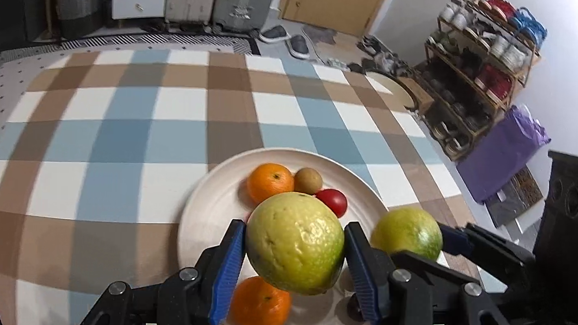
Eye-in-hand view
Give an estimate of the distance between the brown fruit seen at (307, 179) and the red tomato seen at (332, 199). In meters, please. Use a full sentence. The distance separating the brown fruit seen at (307, 179) and the red tomato seen at (332, 199) is roughly 0.030 m.
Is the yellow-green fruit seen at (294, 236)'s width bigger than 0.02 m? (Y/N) Y
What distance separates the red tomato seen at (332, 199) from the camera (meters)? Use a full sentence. Looking through the camera, the red tomato seen at (332, 199) is about 0.226 m away.
